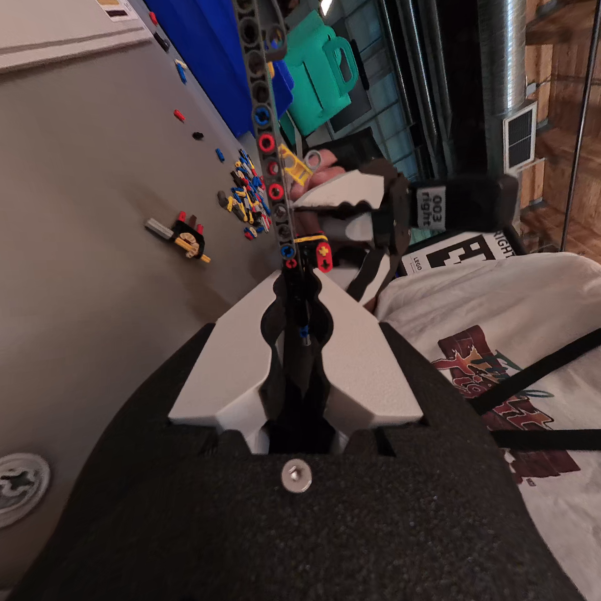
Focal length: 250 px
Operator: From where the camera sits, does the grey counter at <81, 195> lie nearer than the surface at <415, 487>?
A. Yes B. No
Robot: B. No
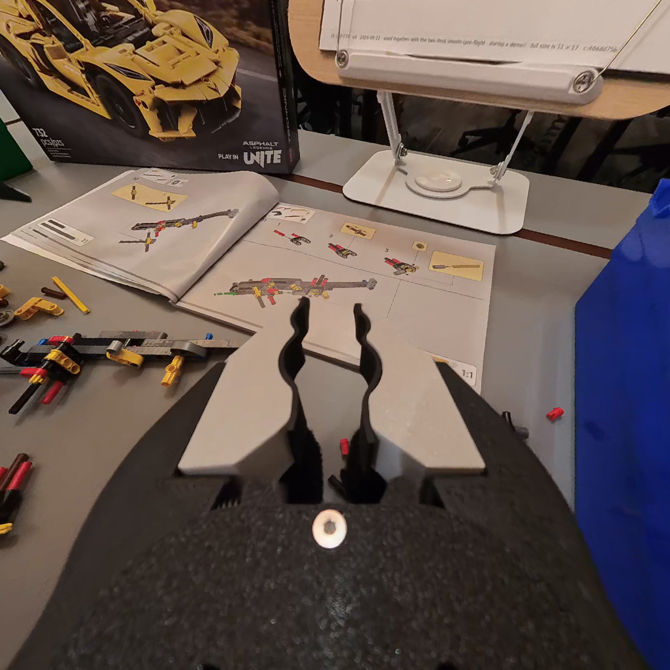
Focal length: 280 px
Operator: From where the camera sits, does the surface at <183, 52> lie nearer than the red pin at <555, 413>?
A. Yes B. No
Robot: B. No
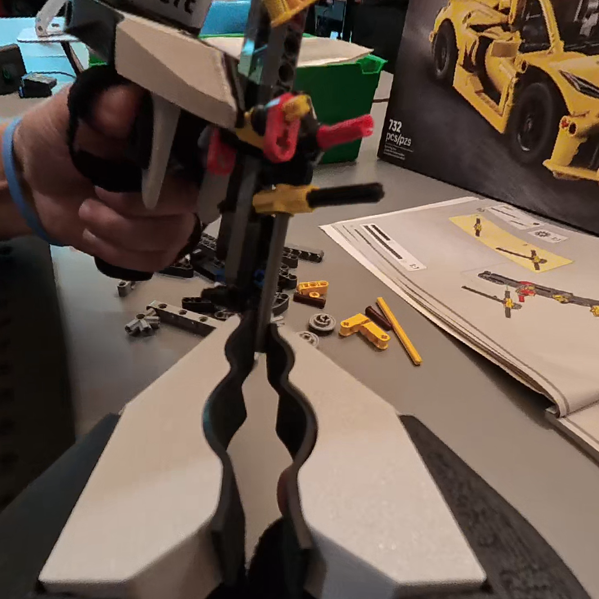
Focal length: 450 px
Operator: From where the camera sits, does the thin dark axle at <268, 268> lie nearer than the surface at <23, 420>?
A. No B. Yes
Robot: B. Yes
